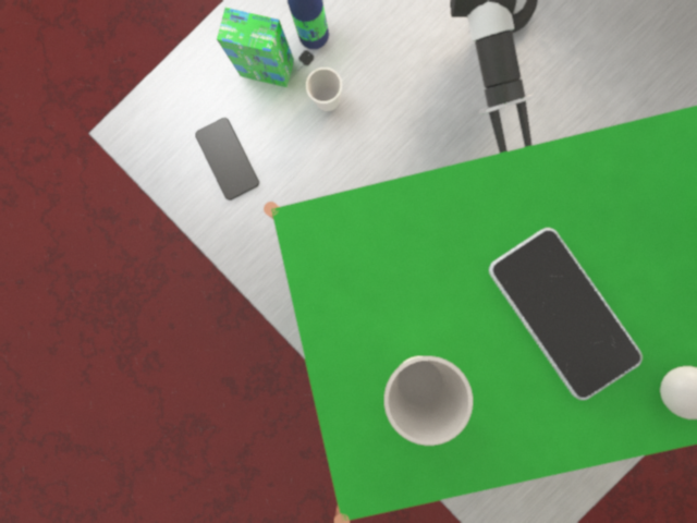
1. Tell me which of point (520, 2) and the cup located at (428, 400) is more distant from the lens.
Point (520, 2).
2. Tell me which of point (255, 357) and the phone located at (565, 314) is more distant from the lens.
Point (255, 357).
3. Tell me which of point (480, 351) and point (399, 107) is more distant from the lens.
Point (399, 107).
4. Tell me which of point (339, 446) and point (120, 466) is more distant from the lens.
Point (120, 466).
5. How far does point (303, 477) lie from the point of view of this shot?
168.1 cm.
6. Not the pixel distance, the real one: how far is the cup located at (428, 400) from the phone located at (565, 314)?
14.4 cm.
